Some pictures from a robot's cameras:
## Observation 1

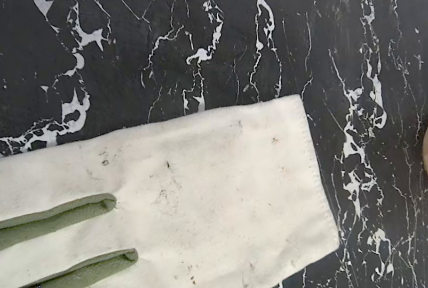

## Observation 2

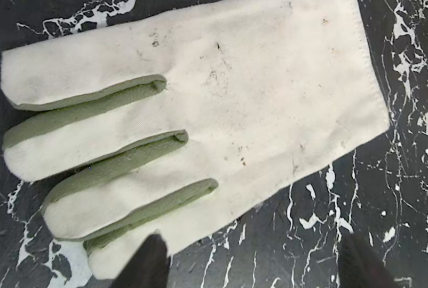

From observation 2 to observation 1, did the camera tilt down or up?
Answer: up
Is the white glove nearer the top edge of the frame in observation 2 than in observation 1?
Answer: yes
